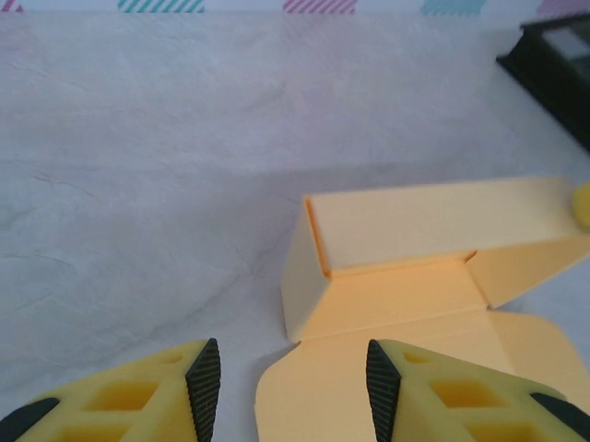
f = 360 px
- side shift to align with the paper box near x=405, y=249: 5.0 centimetres to the right
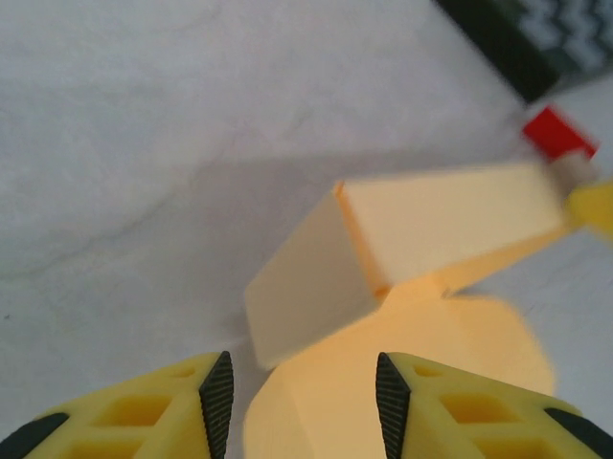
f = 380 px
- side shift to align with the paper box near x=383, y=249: 2.7 centimetres to the right
